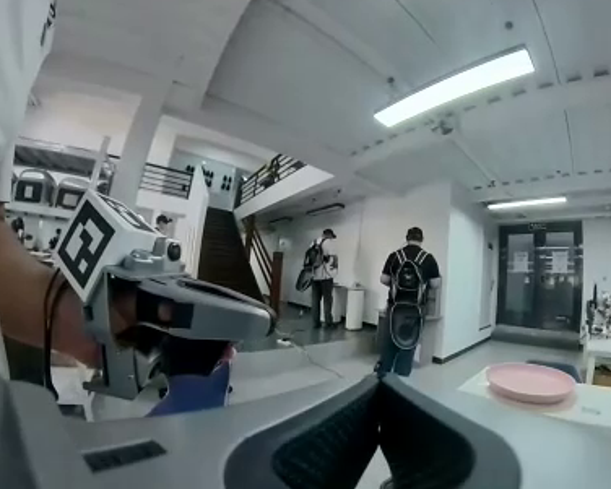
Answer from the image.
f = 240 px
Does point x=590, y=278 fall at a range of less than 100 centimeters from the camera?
no

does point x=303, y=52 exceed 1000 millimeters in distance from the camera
yes

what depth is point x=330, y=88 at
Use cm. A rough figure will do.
213 centimeters

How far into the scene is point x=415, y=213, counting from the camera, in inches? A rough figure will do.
144 inches

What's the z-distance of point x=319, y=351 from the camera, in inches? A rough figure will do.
124 inches

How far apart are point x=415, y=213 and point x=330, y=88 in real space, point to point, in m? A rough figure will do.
2.40 meters

